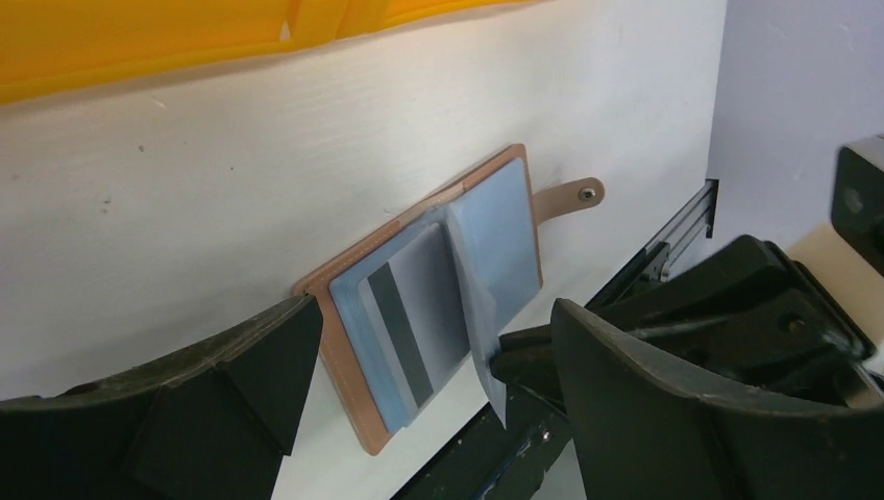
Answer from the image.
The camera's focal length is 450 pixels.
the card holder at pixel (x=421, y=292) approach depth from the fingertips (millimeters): 48
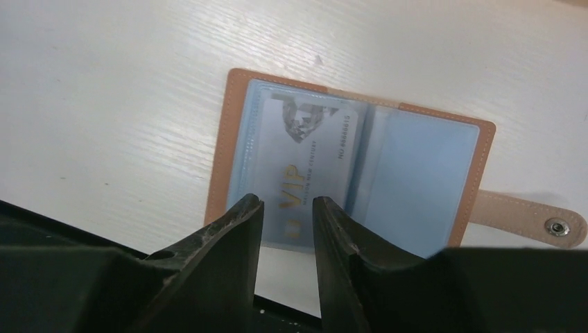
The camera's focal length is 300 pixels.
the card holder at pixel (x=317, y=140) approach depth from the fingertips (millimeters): 46
